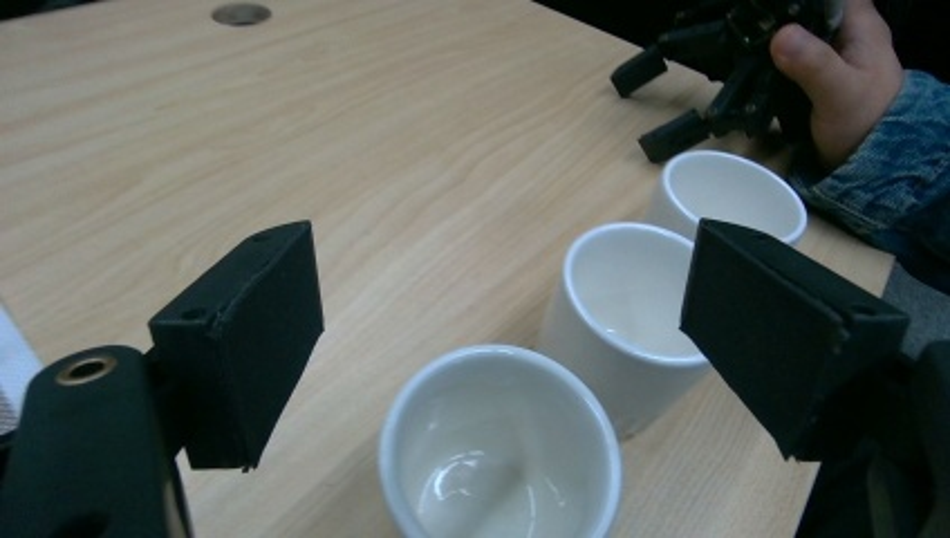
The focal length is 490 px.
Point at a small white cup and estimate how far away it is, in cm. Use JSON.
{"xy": [720, 187], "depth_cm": 23.0}
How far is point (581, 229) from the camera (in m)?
0.288
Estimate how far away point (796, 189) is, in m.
0.317
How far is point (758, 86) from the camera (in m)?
0.296
